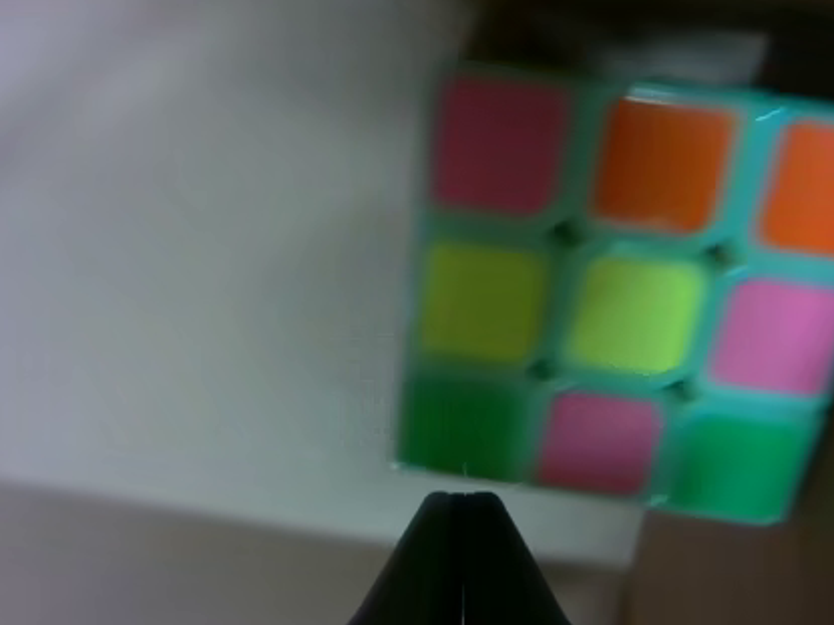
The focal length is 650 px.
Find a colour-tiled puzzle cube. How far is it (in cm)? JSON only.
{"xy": [662, 216], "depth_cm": 7.5}
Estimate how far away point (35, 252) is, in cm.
14.6
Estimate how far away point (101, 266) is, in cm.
14.6
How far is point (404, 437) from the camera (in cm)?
8.9
